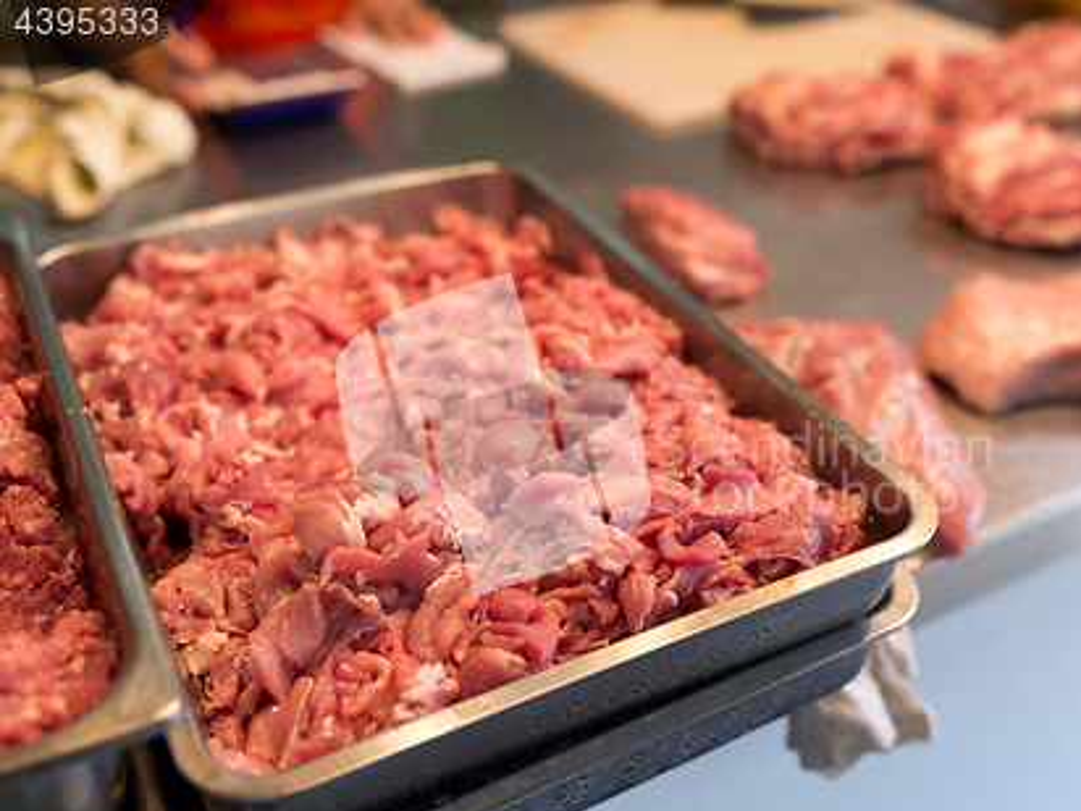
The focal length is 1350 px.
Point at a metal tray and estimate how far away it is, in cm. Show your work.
Position in the image: (607, 667)
Edge pixels: (40, 266), (796, 644)
Apparent size = sqrt((796 - 40)^2 + (644 - 266)^2) = 845 px
Real size: about 36.9 cm
Distance = focal length * real size / apparent size = 1350 * 36.9 / 845 = 59.0 cm
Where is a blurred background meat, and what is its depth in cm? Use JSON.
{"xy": [1071, 342], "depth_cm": 84.1}
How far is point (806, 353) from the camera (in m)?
0.81
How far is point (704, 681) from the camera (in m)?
0.61
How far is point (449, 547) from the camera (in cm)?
60.2
